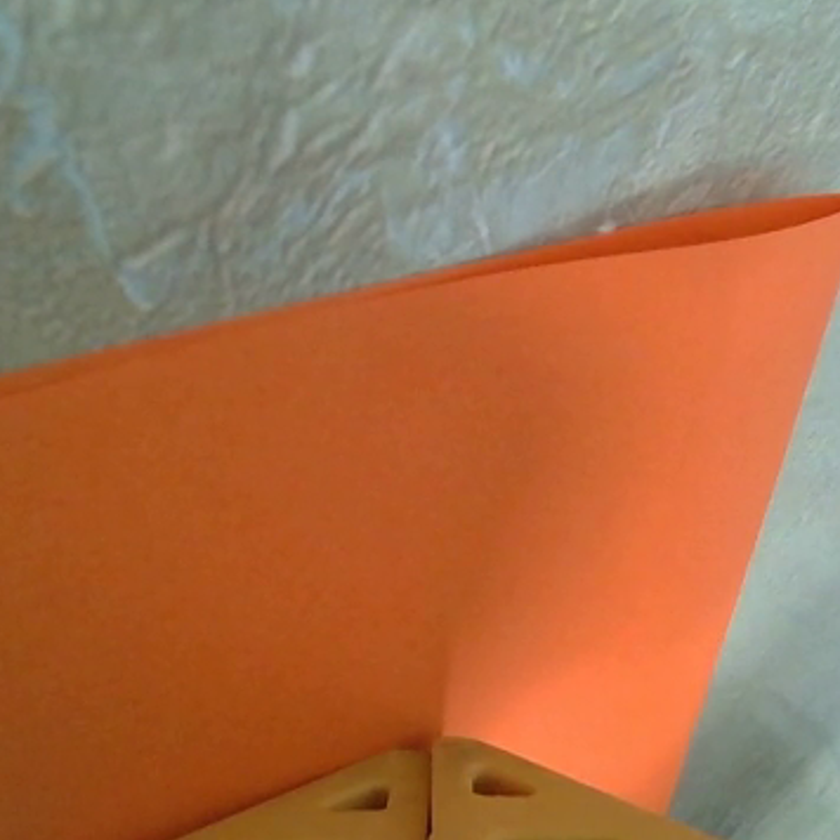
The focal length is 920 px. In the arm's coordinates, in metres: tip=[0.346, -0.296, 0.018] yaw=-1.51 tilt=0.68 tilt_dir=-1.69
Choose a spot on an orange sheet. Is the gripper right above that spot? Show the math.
Orange sheet: at (12, 628)
Spot straight below the gripper: (420, 779)
Error right in the picture ≈ -0.032 m
Error up in the picture ≈ 0.040 m
Picture right, in the arm's axes = (cos(yaw), sin(yaw)) = (cos(-1.51), sin(-1.51)) = (0.061, -0.998)
Picture up, in the arm's axes = (-sin(yaw), cos(yaw)) = (0.998, 0.061)
Move = error right × picture right + error up × picture up = -0.032 × (0.061, -0.998) + 0.040 × (0.998, 0.061) = (0.038, 0.034) m
New position = tip + move = (0.346, -0.296) + (0.038, 0.034) = (0.384, -0.262) m
Length of the move = √(0.038² + 0.034²) = 0.051 m
Lined up (within 0.02 m)? 0.051 ≥ 0.02, so no
